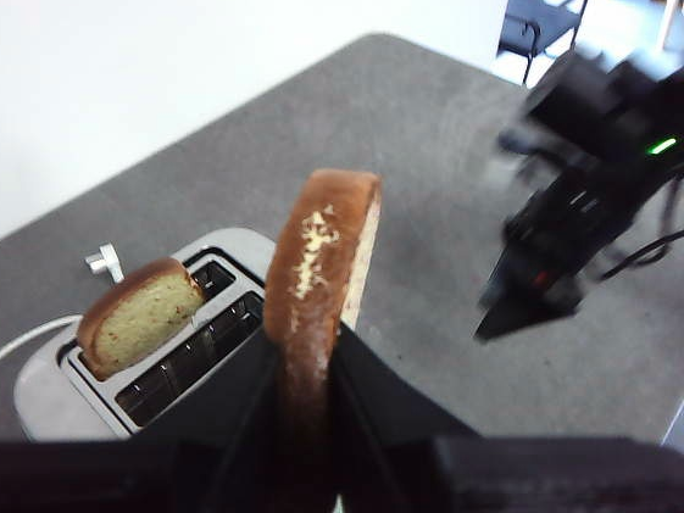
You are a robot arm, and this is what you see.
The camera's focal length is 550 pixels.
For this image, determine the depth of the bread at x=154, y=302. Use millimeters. Roughly 460 mm.
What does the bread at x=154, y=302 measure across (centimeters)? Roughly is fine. 6 cm or so.
